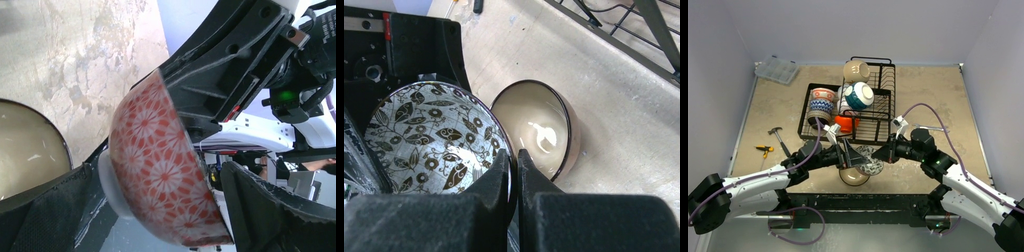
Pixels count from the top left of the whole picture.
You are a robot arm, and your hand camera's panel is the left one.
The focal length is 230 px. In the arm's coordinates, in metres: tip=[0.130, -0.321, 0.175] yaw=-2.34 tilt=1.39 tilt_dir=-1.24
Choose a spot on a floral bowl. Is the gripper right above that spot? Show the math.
Floral bowl: pixel (153, 152)
Spot straight below the gripper: (12, 169)
Gap right in the image ≈ -0.047 m (measured parallel to the ground, though from here the point appears right of the landing spot)
Gap up in the image ≈ 0.002 m
Image right, in the arm's axes = (cos(yaw), sin(yaw)) = (cos(-2.34), sin(-2.34)) = (-0.696, -0.718)
Image up, in the arm's axes = (-sin(yaw), cos(yaw)) = (0.718, -0.696)
Move = gap right · image right + gap up · image up = -0.047 · (-0.696, -0.718) + 0.002 · (0.718, -0.696) = (0.034, 0.032) m
Goal = tip + move = (0.130, -0.321) + (0.034, 0.032) = (0.164, -0.289) m
Length of the move = √(0.034² + 0.032²) = 0.047 m
Lined up (within 0.02 m)? 0.047 ≥ 0.02, so no
